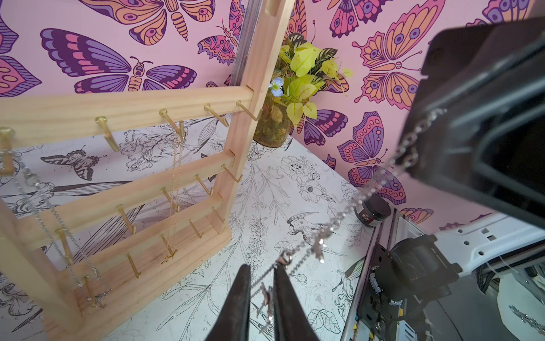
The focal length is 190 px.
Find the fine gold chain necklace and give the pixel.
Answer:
(174, 192)

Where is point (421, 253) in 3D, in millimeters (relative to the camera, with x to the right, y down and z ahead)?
(269, 137, 324)

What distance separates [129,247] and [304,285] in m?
0.301

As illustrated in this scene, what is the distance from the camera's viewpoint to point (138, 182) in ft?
0.634

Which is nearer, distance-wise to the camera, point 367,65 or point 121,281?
point 121,281

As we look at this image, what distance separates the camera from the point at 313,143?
730 millimetres

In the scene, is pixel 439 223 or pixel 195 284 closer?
pixel 195 284

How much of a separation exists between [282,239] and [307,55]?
43.2 cm

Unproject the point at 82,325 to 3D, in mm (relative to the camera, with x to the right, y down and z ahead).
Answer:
(-218, 179, 230)

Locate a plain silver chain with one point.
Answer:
(38, 192)

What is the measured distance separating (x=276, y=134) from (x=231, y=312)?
22.01 inches

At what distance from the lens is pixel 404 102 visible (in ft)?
1.701

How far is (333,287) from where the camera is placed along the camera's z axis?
383 mm

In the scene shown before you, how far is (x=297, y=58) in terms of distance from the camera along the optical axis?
0.497 meters

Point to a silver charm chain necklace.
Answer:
[339, 215]

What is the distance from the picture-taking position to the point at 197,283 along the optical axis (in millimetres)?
309

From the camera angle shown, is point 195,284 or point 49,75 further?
point 49,75

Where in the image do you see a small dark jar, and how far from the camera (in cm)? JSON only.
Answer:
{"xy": [372, 211], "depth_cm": 50.5}

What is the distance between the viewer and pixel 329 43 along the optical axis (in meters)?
0.583

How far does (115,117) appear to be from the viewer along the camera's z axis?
0.133 meters

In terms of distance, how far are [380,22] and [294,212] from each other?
513 mm
